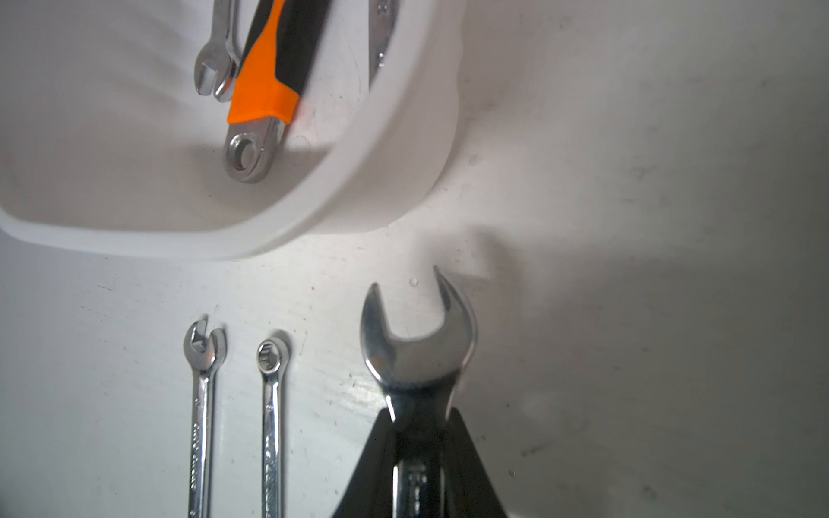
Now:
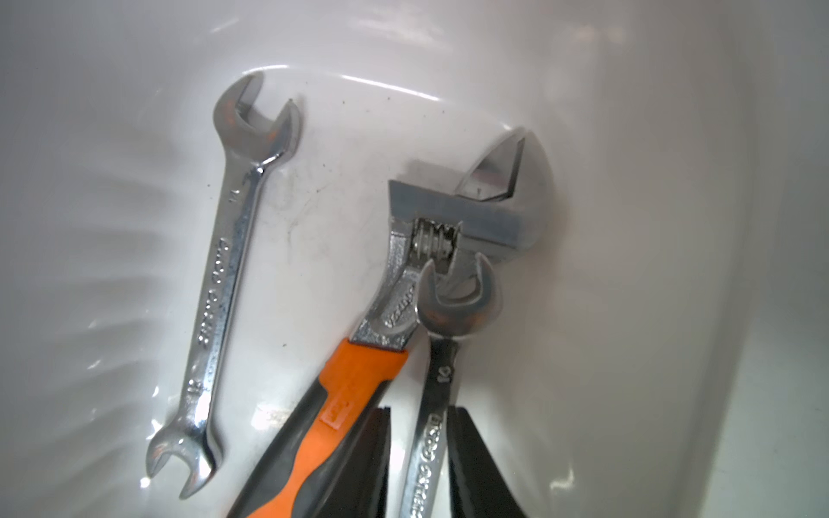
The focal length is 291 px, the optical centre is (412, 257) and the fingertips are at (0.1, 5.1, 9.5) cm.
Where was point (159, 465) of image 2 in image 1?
[202, 77]
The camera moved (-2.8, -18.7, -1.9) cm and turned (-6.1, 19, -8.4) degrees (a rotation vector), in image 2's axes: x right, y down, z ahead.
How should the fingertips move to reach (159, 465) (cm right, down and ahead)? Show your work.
Same point in image 1: (202, 77)
Lens distortion: small
Corrected for the turn = (202, 77) rotated by (6.1, -19, 8.4) degrees = (14, -113)
Parallax in y = -113 - 465 = -578 px
Pixels from centre = -113 - 257 = -370 px
Depth = (focal length * move down - pixels from centre * move ahead) / parallax = (291 * (-18.7) - (-370) * (-1.9)) / (-578) = (-5441.7 - 703) / (-578) = -6144.7 / (-578) = 10.6 cm
Right of the camera: about -9.3 cm
Down from the camera: about 7.1 cm
From the fingertips = (right, down, depth) - fingertips = (-9.3, 7.1, 10.6) - (0.1, 5.1, 9.5) = (-9.4, 2.0, 1.1) cm
If I closed now, would that point be between the fingertips? no
